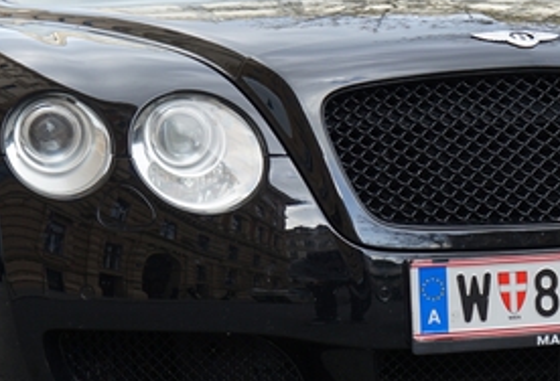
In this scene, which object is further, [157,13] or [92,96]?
[157,13]

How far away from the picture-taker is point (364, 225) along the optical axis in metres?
2.34

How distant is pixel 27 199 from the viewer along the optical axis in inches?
94.3

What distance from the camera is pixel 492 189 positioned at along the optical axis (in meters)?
2.43

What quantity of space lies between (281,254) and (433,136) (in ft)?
1.21

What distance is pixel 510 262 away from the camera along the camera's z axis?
236 centimetres

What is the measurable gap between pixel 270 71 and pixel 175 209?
33 cm

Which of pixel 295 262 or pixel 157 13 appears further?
pixel 157 13

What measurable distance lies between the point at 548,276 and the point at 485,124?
0.30 metres

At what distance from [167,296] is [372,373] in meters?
0.38

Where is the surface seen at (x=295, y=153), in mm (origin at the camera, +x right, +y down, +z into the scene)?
(27, -66, 2392)

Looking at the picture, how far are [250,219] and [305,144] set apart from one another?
0.17 metres

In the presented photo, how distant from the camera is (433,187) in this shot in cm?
241

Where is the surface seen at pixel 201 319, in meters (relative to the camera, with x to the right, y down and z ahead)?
(-0.13, 0.22, 2.33)

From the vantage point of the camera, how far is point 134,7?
3094 millimetres

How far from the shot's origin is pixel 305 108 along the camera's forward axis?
95.2 inches

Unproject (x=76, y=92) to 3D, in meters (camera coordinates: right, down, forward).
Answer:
(-0.36, -0.18, 2.46)

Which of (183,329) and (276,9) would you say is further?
(276,9)

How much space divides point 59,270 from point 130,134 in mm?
264

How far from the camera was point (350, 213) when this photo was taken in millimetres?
2348

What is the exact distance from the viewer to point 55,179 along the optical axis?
2396mm
